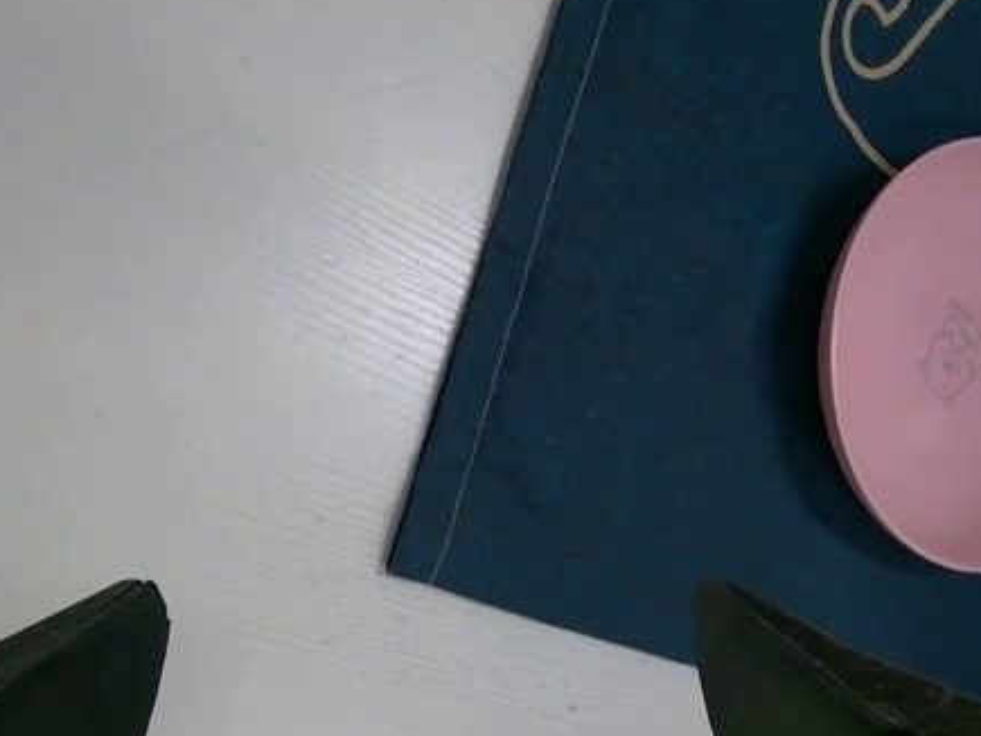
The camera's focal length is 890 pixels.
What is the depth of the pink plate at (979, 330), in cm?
40.8
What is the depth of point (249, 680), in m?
0.32
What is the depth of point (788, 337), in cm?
39.5
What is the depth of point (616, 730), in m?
0.38
